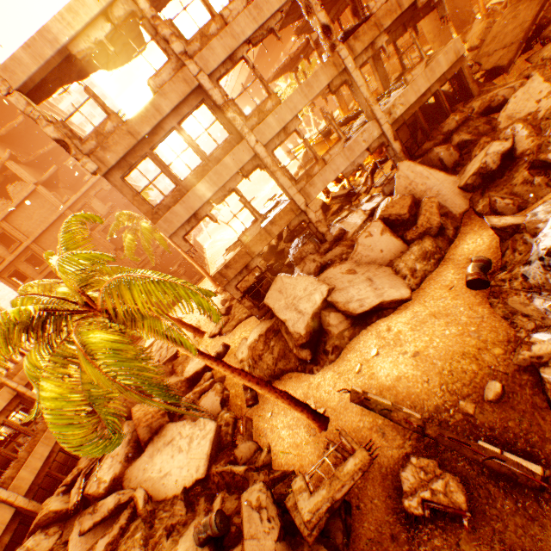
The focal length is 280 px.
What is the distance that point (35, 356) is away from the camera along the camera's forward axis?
6.80 m

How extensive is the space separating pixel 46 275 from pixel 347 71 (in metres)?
34.2

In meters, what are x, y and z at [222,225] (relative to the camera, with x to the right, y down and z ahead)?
(-13.18, -12.53, 68.56)

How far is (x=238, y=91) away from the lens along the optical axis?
180 feet

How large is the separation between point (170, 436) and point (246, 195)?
6784cm

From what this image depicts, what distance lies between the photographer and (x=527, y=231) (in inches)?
272

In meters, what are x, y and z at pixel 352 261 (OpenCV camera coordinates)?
(3.13, -0.58, 11.20)

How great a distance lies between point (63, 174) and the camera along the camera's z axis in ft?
119

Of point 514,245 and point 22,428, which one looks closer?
point 514,245

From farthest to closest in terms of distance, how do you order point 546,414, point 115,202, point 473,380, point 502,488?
1. point 115,202
2. point 473,380
3. point 546,414
4. point 502,488

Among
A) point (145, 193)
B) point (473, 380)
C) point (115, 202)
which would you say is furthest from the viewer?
point (115, 202)

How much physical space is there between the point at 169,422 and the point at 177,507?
3.72 m

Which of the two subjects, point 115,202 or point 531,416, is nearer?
point 531,416

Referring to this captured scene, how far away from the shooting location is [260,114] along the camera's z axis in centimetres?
1076

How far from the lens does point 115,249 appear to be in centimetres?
3119

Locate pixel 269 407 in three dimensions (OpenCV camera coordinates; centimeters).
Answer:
(-25, 514, 1071)

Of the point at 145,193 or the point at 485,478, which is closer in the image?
the point at 485,478

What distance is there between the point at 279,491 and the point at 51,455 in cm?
1341

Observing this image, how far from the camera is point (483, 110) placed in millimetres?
11531

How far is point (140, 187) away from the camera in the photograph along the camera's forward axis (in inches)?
1925

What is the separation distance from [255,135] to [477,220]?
865cm

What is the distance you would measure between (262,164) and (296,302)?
5.74 metres

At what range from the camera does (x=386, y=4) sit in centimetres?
1091
